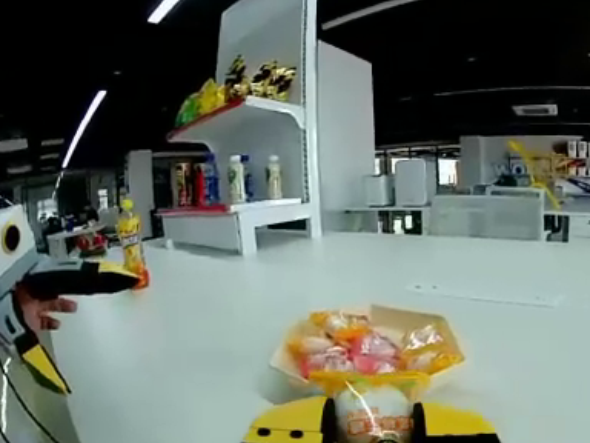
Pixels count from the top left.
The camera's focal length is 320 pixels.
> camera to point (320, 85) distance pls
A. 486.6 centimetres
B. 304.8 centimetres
B. 304.8 centimetres
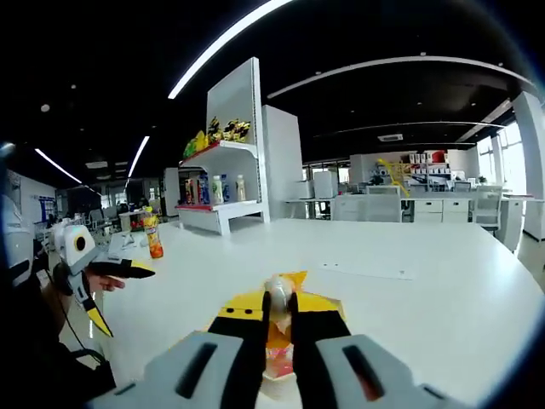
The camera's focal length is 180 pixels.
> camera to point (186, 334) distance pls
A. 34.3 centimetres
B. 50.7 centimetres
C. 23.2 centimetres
C. 23.2 centimetres
